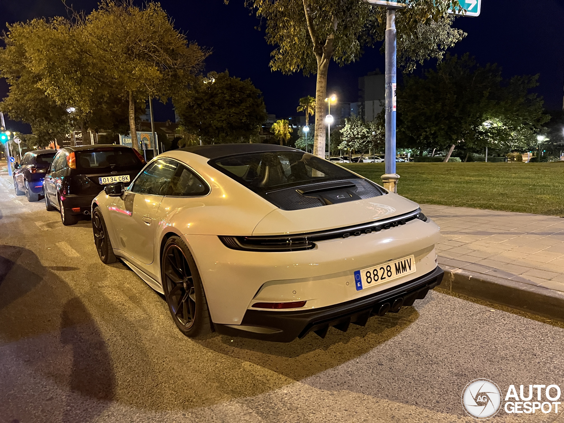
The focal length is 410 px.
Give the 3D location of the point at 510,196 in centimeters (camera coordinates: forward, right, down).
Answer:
(952, 533, -34)

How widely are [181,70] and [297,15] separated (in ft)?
32.3

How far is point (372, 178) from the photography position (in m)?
15.7

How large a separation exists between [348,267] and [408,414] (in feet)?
2.93

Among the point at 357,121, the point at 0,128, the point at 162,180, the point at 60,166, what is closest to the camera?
the point at 162,180

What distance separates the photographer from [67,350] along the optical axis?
3203 mm

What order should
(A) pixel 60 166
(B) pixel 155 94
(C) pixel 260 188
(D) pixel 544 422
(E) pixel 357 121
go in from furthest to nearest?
(E) pixel 357 121 > (B) pixel 155 94 > (A) pixel 60 166 > (C) pixel 260 188 > (D) pixel 544 422

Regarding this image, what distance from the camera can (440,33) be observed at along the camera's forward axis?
9.27 m

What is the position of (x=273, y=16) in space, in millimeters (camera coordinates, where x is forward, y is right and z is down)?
(9055, -188, -4321)

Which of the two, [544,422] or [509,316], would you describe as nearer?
[544,422]

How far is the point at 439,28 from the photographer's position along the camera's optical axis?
906 centimetres

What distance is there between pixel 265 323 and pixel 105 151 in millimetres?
7012

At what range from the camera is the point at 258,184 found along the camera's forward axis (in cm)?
313

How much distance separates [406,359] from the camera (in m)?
2.88

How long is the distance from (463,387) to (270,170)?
213 cm

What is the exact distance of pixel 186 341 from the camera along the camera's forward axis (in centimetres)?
327

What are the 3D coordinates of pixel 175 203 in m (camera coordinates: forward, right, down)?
(3.41, -0.89, -0.07)

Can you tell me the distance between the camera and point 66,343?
131 inches

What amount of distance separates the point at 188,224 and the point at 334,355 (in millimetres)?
1447

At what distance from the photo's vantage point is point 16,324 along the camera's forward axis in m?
3.74

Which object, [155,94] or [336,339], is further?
[155,94]

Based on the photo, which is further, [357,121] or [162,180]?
[357,121]

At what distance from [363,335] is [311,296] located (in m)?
1.00
